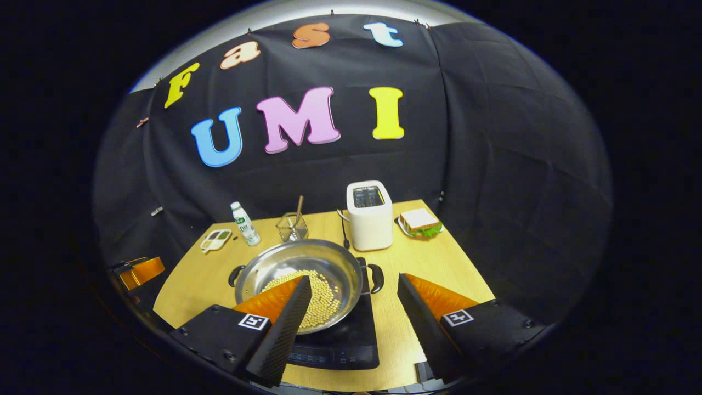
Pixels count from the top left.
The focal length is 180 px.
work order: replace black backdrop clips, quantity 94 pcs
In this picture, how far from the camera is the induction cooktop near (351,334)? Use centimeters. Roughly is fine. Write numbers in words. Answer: twenty-four centimetres
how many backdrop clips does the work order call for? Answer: 94 pcs
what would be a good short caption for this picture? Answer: robot gripper at a cooking station
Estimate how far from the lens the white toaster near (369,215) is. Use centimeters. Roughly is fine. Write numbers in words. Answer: forty-six centimetres
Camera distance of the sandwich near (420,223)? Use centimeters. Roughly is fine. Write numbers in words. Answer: fifty-four centimetres
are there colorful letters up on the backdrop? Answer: yes, there are big colorful letters on it.
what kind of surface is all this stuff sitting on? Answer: a light wood-look table
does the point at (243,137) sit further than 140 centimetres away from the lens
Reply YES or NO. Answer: NO
